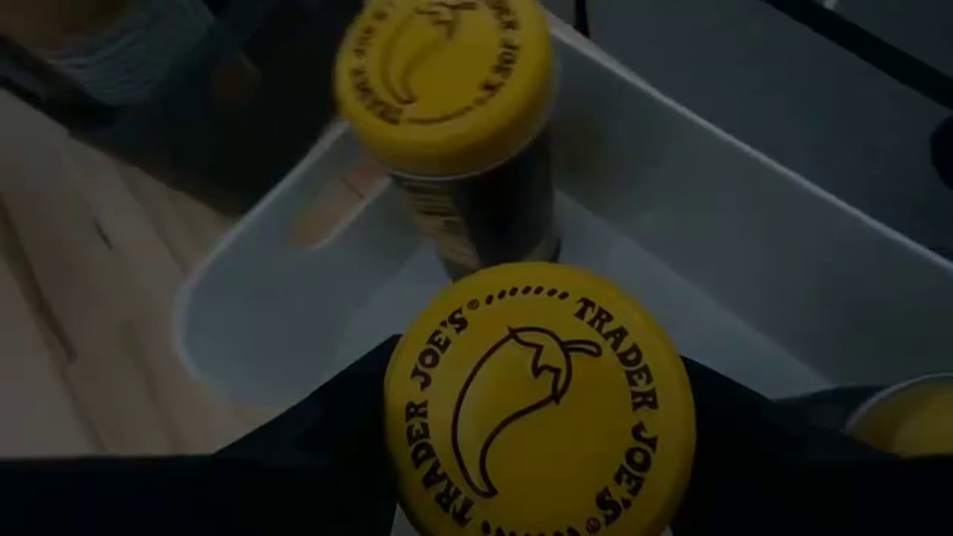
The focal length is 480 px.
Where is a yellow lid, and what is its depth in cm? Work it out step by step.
Location: (541, 411)
Edge pixels: (386, 399), (691, 399)
Size in the image = 691 − 386 = 305 px
Real size ≈ 4.6 cm
Depth = focal length × real size / size in the image = 480 × 4.6 / 305 = 7.2 cm
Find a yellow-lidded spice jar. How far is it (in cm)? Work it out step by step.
Location: (444, 60)
Edge pixels: (362, 139), (545, 135)
Size in the image = √((545 − 362)² + (139 − 135)²) = 183 px
Real size ≈ 4.0 cm
Depth = focal length × real size / size in the image = 480 × 4.0 / 183 = 10.5 cm
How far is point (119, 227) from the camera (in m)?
0.247
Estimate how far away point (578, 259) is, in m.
0.192
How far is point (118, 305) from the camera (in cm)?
23.2
